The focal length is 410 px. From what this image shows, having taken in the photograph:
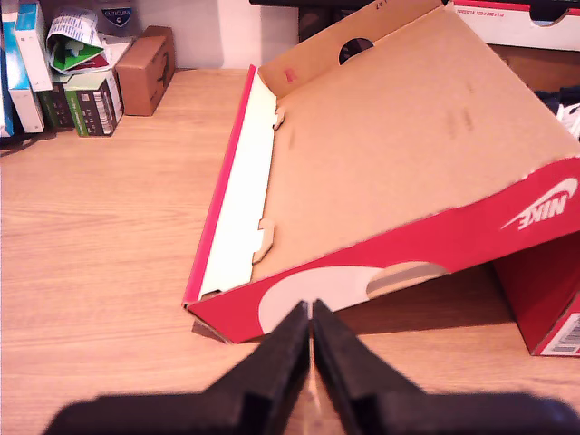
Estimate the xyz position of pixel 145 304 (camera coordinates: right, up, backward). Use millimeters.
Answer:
(-99, -51, -264)

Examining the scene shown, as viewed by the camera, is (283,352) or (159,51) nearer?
(283,352)

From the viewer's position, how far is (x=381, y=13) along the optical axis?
42.6 cm

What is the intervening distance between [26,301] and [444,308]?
0.268 metres

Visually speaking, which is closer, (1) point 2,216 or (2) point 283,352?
(2) point 283,352

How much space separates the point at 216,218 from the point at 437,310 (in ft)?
0.513

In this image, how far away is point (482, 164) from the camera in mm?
226

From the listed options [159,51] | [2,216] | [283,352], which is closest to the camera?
[283,352]

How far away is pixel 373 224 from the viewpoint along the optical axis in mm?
243

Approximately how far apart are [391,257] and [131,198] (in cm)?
24.8

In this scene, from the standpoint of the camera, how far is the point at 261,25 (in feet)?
1.808

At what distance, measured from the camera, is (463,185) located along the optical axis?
22.3 cm

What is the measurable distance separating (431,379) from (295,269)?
0.352 feet

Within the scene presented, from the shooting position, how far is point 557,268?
216mm

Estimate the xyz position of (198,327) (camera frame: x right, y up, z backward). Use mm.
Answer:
(-63, -63, -252)

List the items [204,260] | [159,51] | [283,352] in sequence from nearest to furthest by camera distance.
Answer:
[283,352] → [204,260] → [159,51]

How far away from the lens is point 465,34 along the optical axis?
1.099 feet

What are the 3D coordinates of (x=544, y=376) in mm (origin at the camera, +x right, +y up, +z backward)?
(140, -87, -236)

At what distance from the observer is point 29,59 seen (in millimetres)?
358

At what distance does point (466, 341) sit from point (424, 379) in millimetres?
41

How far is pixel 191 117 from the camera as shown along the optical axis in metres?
0.467

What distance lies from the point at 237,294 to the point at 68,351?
112 mm

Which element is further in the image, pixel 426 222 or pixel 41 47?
pixel 41 47
